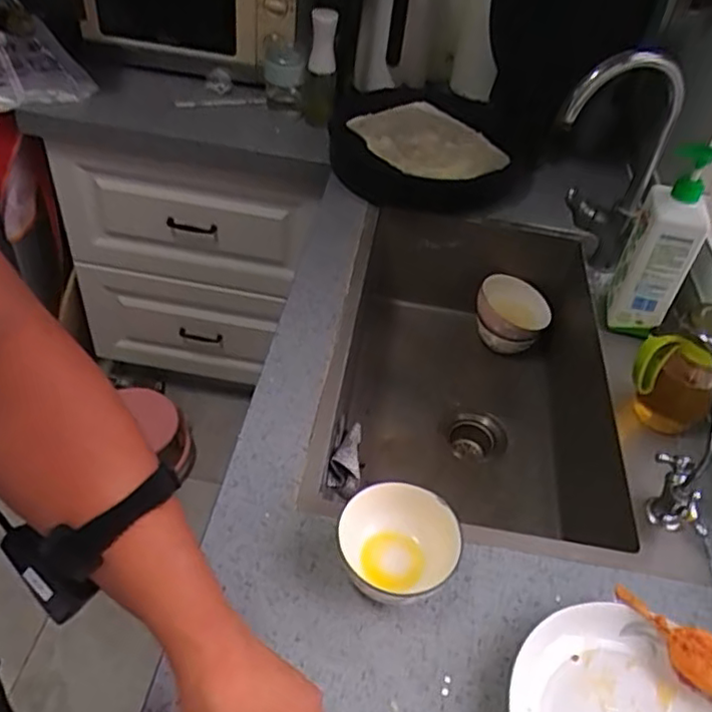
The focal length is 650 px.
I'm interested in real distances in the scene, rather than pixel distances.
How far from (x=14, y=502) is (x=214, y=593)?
5.41 inches

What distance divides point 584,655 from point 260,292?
1064 mm

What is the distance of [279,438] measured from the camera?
743 mm

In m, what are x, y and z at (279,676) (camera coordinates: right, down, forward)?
(-0.051, 0.213, 0.431)

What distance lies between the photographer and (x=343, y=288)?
0.950 m

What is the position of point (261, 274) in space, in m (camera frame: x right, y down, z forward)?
(-0.210, -0.181, 1.430)

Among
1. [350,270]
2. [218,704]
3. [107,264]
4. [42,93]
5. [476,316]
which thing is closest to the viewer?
[218,704]

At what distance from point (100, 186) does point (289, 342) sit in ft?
2.496

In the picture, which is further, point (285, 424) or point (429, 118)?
point (429, 118)

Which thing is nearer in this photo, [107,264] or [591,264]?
[591,264]

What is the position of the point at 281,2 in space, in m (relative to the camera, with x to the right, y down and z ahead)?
(-0.151, -0.714, 1.307)

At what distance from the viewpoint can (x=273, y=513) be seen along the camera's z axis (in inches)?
26.59

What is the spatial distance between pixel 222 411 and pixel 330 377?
96.5cm

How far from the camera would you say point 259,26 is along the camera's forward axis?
1.331 meters

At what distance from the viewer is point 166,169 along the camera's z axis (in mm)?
1311

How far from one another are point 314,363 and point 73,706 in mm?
933

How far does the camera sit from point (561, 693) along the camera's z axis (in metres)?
0.567

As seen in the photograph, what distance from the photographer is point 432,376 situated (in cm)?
118.6

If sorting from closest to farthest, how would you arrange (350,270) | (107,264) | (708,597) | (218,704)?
1. (218,704)
2. (708,597)
3. (350,270)
4. (107,264)

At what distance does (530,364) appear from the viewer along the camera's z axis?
1157 mm

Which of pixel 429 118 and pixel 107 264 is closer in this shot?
pixel 429 118

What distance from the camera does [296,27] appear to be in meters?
1.322

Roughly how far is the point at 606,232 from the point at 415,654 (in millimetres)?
704
